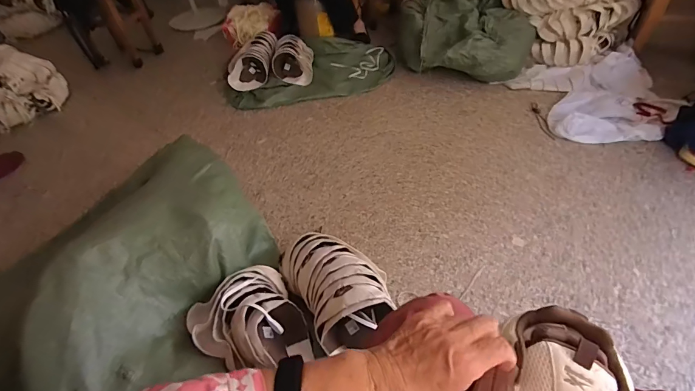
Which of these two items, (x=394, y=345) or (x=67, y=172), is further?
(x=67, y=172)

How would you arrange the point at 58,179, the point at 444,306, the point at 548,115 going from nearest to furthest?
the point at 444,306, the point at 58,179, the point at 548,115

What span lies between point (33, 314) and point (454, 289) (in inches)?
34.93

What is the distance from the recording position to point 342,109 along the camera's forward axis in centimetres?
154.1

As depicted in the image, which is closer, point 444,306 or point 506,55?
point 444,306

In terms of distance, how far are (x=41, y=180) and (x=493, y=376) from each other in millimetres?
1492

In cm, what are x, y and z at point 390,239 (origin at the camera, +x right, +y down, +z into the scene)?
(12.8, 12.9, 104.0)

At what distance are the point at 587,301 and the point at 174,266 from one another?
0.987 metres

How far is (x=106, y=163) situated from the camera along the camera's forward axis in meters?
1.309

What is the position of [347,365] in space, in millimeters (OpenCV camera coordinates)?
(0, 141, 292)

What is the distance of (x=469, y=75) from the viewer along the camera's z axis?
1.557m

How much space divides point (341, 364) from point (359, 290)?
1.498ft

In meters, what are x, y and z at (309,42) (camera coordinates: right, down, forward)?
(-0.195, -0.786, 1.850)

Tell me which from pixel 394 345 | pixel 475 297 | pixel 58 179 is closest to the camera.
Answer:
pixel 394 345

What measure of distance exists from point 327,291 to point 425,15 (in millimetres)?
1379

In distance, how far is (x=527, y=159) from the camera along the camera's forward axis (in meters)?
1.225

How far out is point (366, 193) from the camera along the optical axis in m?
1.183

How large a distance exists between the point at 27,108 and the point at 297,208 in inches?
50.00

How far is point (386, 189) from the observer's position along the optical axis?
118.7 cm

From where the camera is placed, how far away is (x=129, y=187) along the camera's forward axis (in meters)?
1.053

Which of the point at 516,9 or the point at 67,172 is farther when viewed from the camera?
the point at 516,9

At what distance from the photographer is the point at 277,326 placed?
29.58 inches

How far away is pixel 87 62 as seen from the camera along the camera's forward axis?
1.871m
